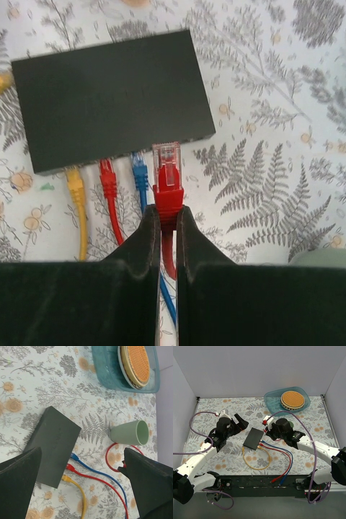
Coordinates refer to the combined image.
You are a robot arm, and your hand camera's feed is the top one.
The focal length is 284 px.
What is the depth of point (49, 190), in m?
0.256
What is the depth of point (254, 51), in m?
0.286
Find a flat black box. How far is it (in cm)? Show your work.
Location: (112, 94)
Opposite edges: (23, 119), (202, 79)
Apparent size = √((202 − 23)² + (119 − 79)²) = 183 px
Physical size ≈ 15.6 cm
Depth = focal length × physical size ÷ apparent size = 284 × 15.6 ÷ 183 = 24.2 cm
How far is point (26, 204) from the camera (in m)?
0.253
